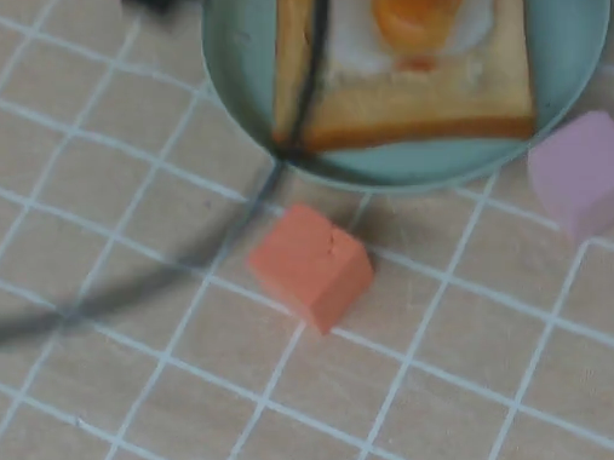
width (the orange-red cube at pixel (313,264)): 46 millimetres
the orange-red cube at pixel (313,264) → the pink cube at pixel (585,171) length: 115 millimetres
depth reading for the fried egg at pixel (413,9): 486 millimetres
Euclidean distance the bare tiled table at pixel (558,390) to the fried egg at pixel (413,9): 179 millimetres
